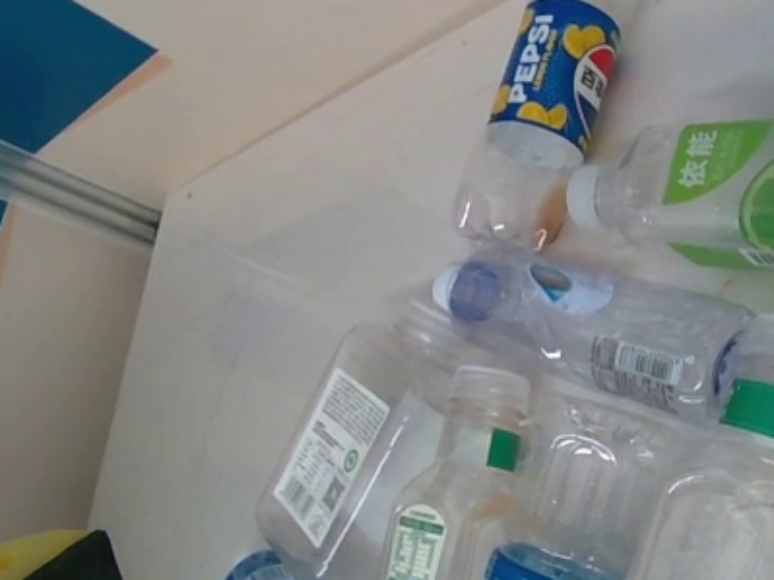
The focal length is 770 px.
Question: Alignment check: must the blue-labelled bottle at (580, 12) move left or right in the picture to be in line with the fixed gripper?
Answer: Left.

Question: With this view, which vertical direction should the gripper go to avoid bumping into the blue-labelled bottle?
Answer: Down.

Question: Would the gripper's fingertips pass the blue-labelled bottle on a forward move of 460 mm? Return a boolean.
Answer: True

